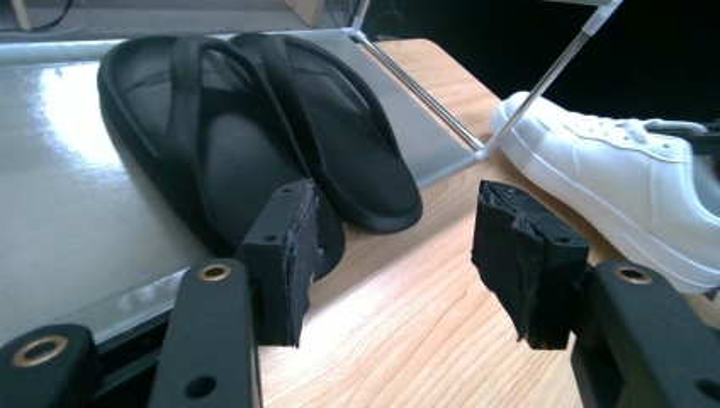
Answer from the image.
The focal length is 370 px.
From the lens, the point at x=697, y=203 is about 308 mm away.
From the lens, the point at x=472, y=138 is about 452 mm away.
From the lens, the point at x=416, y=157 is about 393 mm away.
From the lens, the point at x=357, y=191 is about 286 mm away.
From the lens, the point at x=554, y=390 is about 280 mm away.
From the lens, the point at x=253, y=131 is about 294 mm away.
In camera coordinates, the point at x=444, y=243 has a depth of 335 mm.
